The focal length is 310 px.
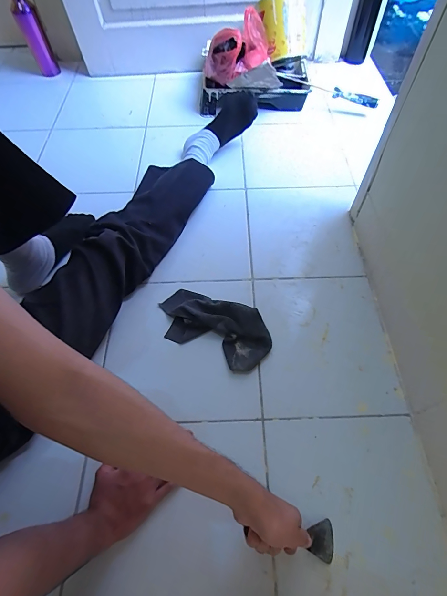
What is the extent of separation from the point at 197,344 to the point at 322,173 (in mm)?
631

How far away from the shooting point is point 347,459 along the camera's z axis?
500 mm

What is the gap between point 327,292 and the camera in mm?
670

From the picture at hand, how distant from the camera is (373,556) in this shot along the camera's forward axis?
1.428 ft

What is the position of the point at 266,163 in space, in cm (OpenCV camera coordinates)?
(13.1, -40.3, 94.7)

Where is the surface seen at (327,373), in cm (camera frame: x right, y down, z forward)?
(19.7, 14.3, 58.3)

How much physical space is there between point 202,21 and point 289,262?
94.3 centimetres

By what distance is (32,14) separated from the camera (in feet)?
3.473

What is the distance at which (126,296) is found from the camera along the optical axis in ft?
2.186

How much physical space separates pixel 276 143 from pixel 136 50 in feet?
2.031

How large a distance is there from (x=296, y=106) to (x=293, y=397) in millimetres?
915

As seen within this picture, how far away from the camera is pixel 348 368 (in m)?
0.586

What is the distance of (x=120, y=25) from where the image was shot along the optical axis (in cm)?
107.5

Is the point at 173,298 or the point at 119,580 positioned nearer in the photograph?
the point at 119,580

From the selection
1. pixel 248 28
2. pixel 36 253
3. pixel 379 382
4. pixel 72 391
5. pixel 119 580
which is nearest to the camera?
pixel 72 391

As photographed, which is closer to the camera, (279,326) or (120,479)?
(120,479)

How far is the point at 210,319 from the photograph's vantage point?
24.19 inches

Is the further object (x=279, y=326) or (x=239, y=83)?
(x=239, y=83)

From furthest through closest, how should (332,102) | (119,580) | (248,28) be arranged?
(332,102) → (248,28) → (119,580)

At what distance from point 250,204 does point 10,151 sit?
1.727 ft

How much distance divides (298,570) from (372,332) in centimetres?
41.7

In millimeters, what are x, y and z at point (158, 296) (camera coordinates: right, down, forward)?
(-139, -3, 678)

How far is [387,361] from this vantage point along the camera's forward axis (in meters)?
0.590
